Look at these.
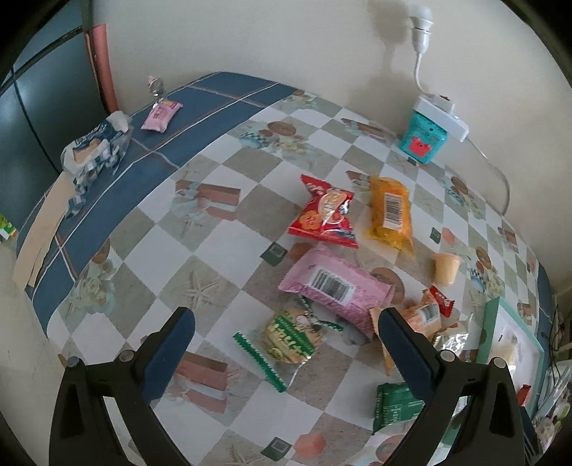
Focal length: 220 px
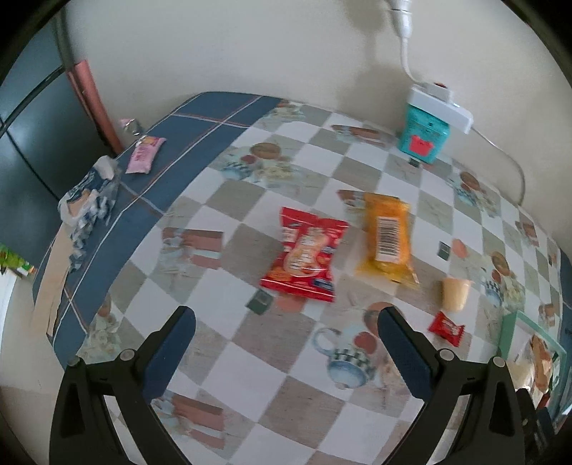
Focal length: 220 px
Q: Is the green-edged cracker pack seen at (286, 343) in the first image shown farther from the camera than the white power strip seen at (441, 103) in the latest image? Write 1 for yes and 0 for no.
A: 0
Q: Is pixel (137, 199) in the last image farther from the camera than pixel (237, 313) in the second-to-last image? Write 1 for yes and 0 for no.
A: 1
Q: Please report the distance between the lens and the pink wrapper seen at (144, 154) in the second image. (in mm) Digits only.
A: 313
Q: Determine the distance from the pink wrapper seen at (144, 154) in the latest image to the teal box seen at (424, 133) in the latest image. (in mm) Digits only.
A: 482
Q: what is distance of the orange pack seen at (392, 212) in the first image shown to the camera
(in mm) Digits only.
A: 230
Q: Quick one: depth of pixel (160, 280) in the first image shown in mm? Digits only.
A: 202
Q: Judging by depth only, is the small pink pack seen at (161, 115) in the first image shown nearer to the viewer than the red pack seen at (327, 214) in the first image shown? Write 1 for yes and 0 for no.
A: 0
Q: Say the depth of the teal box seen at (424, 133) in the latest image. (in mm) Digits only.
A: 272
